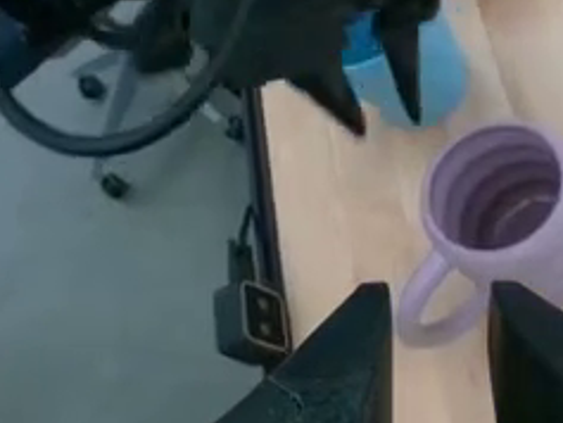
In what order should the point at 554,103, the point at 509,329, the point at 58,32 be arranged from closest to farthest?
the point at 509,329 → the point at 554,103 → the point at 58,32

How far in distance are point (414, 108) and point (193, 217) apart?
1481 millimetres

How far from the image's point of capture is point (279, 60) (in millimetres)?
295

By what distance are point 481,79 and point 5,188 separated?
1.99 m

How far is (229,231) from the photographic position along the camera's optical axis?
175.3cm

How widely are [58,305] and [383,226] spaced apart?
62.25 inches

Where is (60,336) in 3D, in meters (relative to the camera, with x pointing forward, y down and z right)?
(1.932, 0.296, -0.519)

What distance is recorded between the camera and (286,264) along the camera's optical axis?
575mm

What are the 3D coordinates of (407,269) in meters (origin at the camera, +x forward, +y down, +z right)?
(0.515, 0.039, 0.086)

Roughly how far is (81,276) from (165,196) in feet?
0.95

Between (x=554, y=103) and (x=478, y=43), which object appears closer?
(x=554, y=103)

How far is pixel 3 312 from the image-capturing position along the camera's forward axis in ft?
6.86

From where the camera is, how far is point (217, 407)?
5.220ft

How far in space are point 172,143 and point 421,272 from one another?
162.8 centimetres

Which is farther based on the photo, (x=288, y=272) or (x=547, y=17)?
(x=288, y=272)

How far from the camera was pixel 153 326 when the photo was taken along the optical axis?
1776mm

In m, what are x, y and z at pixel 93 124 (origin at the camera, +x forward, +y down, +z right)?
(2.191, -0.242, -0.507)

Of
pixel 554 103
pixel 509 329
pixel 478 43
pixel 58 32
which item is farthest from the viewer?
pixel 58 32

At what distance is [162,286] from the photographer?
5.940ft

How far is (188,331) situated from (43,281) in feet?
1.74

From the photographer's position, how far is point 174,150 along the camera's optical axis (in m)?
1.96

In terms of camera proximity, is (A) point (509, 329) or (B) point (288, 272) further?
(B) point (288, 272)

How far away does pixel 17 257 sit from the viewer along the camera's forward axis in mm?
2150
